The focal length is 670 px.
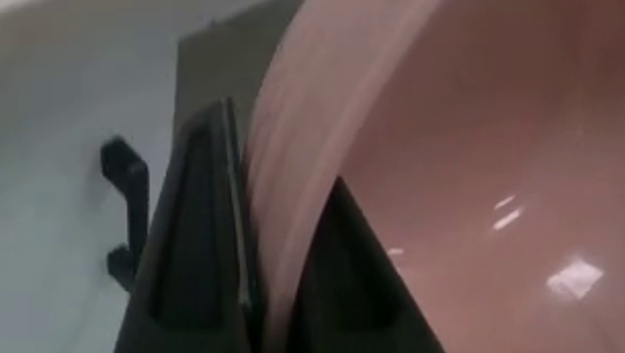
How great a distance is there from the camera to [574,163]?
168mm

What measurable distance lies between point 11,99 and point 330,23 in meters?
0.194

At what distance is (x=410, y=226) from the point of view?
6.25 inches

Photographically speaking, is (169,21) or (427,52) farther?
(169,21)

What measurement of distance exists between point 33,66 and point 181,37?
0.079 m

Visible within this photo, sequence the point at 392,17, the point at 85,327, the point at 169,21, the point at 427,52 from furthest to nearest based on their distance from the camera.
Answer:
the point at 85,327 > the point at 169,21 > the point at 427,52 > the point at 392,17

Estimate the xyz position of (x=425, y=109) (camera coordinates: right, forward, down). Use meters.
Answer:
(0.023, 0.147, -0.014)

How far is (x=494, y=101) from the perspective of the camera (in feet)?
0.511

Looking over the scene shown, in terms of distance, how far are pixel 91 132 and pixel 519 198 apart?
20.1 centimetres

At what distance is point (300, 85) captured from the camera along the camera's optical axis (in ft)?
0.303

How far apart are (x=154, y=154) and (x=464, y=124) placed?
0.753 feet

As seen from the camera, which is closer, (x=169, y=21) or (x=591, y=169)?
(x=591, y=169)

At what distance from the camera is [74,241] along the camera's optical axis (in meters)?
0.346

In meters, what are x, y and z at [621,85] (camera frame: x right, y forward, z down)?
(0.067, 0.162, -0.020)

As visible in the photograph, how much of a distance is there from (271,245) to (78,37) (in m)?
0.199

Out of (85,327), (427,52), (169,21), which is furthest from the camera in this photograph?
(85,327)

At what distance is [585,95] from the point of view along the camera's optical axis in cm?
16.3

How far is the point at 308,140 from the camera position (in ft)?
0.272

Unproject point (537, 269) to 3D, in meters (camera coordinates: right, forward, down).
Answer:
(0.051, 0.170, 0.022)

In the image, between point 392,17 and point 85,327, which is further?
point 85,327

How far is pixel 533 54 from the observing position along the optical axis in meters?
0.153

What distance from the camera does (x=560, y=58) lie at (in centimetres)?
15.6
